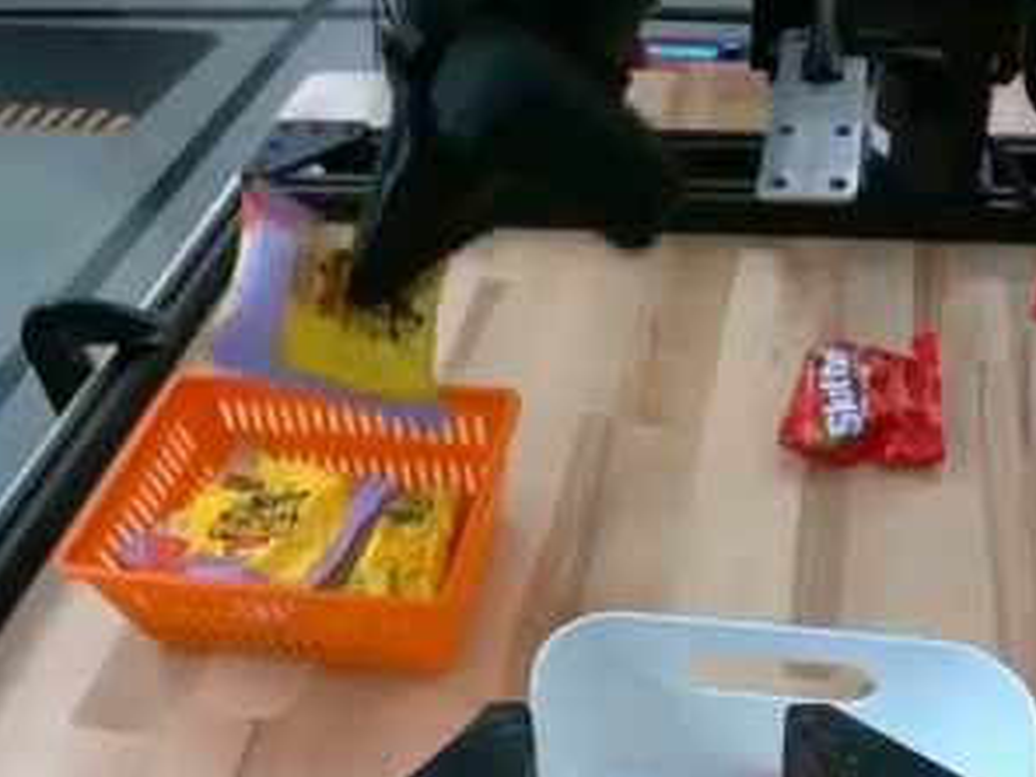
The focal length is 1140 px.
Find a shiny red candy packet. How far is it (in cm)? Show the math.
Pixel: (866, 418)
Opposite edges: (792, 400), (939, 400)
Apparent size = 939 - 792 = 147 px
Actual size ≈ 6.2 cm
Distance = focal length × actual size / apparent size = 1140 × 6.2 / 147 = 48.1 cm
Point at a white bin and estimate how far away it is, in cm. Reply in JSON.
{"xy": [656, 740], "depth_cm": 36.8}
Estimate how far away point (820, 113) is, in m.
0.63
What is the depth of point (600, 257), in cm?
59.8
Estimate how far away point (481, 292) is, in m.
0.59
